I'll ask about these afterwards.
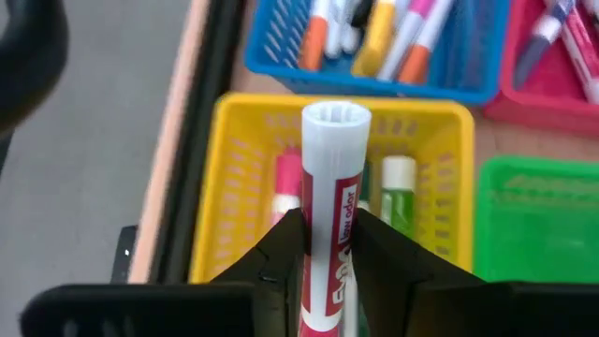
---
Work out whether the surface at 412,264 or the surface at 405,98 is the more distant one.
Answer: the surface at 405,98
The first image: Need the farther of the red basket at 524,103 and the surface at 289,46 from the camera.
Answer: Looks like the surface at 289,46.
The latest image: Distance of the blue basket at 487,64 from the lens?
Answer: Depth: 12.9 centimetres.
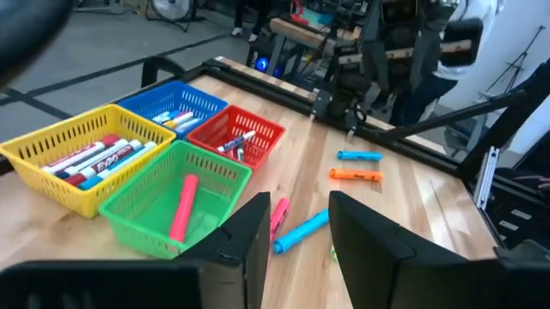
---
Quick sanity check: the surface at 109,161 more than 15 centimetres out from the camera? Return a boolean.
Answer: True
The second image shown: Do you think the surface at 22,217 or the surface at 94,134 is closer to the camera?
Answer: Pretty sure it's the surface at 22,217.
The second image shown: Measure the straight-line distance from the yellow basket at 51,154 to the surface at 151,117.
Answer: They're about 17.2 centimetres apart.
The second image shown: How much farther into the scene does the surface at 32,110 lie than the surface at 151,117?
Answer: Close to 123.6 centimetres.
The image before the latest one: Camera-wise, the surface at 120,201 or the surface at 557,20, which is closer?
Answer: The surface at 557,20 sits closer.
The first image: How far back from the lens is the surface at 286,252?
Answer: Approximately 7.2 centimetres.
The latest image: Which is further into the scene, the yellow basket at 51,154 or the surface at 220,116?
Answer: The surface at 220,116 is further.
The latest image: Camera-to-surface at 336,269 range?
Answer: 35.9 centimetres, roughly.
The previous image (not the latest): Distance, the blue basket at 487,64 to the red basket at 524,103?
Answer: approx 2.2 centimetres
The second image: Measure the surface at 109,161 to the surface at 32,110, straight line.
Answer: Estimated: 191.5 centimetres.
